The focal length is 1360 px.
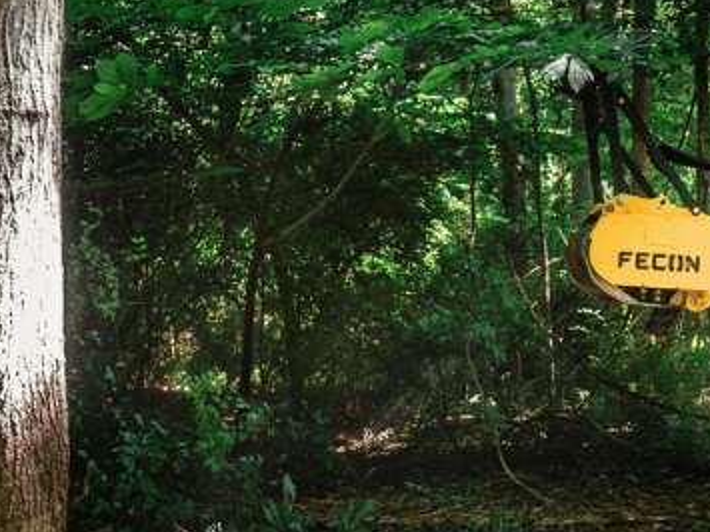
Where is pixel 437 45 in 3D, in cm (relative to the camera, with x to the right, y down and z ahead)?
(44, -116, 731)

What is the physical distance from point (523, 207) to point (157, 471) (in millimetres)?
6670

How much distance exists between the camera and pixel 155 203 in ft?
30.5

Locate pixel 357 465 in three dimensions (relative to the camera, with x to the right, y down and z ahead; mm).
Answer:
(29, 1329, 9278)

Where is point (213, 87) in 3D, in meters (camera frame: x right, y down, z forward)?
(-0.83, -1.11, 9.01)

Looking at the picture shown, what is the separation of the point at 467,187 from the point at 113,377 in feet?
15.8

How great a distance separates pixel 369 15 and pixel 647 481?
348cm

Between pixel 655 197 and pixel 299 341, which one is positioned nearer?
pixel 655 197

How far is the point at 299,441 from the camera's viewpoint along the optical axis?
8892 millimetres

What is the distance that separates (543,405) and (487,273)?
3.43 feet

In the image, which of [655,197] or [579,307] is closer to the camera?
[655,197]

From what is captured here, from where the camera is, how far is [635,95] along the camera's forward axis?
10.3 metres

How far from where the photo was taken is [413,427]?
9568 millimetres

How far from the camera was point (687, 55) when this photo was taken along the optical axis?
882cm

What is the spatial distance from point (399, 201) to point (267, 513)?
3088mm

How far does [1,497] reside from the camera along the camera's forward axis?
3.46 m

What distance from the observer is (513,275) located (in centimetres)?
1023

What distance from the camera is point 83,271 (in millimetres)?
8543

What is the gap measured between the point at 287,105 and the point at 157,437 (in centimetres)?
272

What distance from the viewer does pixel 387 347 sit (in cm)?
976

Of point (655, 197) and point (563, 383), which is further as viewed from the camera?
point (563, 383)
